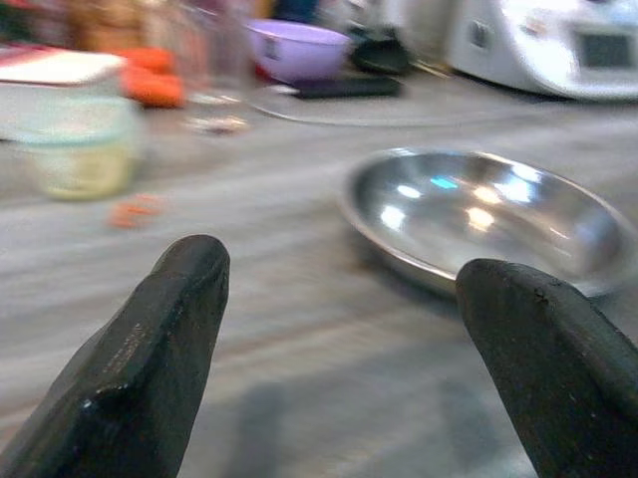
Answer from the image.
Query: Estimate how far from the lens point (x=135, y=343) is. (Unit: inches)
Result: 2.4 inches
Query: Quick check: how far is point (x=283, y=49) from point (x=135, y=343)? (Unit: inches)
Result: 19.9 inches
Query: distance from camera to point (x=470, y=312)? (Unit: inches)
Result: 4.0 inches
